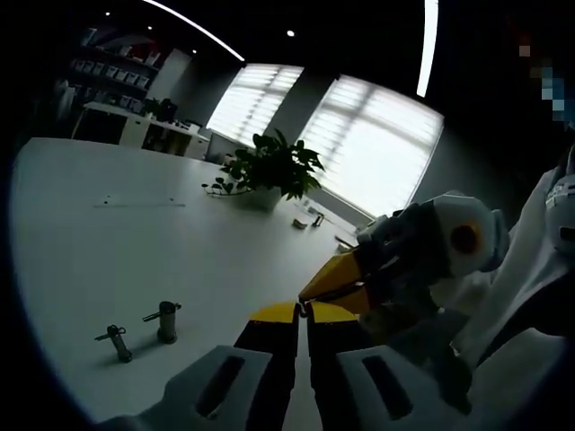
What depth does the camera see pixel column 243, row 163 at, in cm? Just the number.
78.1
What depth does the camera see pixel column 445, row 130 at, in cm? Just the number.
177.5
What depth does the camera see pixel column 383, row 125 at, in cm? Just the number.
214.0
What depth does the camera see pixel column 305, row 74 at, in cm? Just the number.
250.9
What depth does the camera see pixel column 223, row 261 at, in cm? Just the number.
37.7
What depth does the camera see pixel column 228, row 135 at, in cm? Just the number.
323.8
